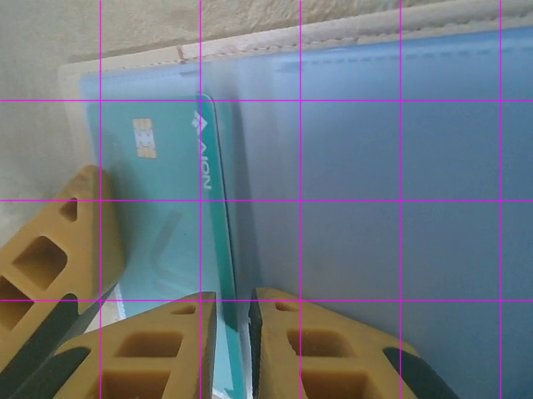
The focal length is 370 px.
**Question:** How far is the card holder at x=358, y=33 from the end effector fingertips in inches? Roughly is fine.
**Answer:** 3 inches in a straight line.

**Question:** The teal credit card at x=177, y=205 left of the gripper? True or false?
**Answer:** True

